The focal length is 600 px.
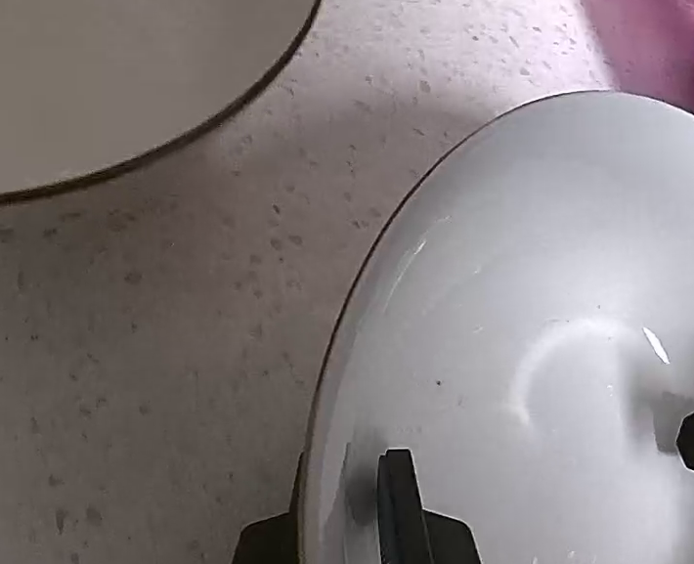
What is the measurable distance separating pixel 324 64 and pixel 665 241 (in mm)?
119

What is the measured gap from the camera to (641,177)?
0.477ft

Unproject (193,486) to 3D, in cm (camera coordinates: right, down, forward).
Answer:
(-3.8, 4.9, 13.7)

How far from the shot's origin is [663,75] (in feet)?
0.85

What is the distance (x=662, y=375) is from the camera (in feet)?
0.53

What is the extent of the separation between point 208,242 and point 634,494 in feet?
0.46

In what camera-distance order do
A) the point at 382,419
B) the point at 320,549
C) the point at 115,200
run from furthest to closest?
1. the point at 115,200
2. the point at 382,419
3. the point at 320,549

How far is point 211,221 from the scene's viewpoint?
0.521 feet

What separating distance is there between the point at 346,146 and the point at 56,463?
0.12m

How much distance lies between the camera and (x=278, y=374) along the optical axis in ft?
0.50

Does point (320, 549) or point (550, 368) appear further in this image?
point (550, 368)

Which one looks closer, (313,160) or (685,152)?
(685,152)

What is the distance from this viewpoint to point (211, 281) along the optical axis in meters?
0.15

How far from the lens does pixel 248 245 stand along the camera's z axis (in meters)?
0.16

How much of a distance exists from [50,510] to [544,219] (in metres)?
0.14

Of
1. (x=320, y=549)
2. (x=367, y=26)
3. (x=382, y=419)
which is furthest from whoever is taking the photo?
(x=367, y=26)

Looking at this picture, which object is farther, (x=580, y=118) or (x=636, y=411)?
(x=636, y=411)

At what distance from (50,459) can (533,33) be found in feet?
0.75

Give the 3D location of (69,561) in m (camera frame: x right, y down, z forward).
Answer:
(-0.067, 0.066, 0.121)

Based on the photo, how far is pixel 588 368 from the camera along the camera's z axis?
0.16 meters

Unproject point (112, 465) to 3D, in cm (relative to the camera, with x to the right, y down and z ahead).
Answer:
(-5.7, 4.4, 13.2)

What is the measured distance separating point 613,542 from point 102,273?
0.16 metres

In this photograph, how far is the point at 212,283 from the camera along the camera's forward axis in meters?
0.15
